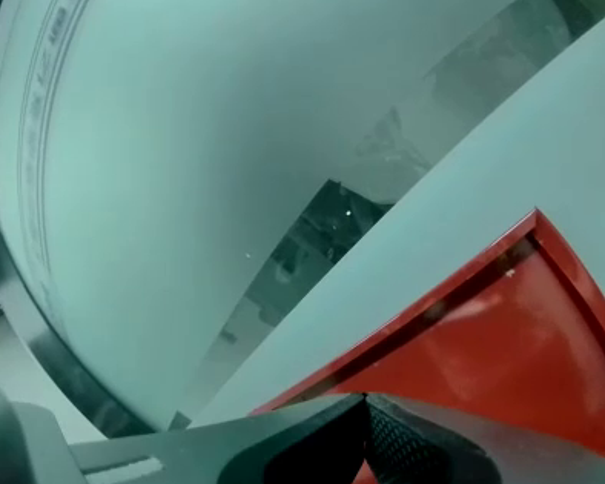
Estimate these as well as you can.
point (495, 80) z distance from camera ... 100 millimetres.
point (312, 82) distance from viewpoint ... 144 millimetres.
viewer distance to point (221, 268) ... 221 millimetres.
distance camera to point (326, 83) ... 141 millimetres.
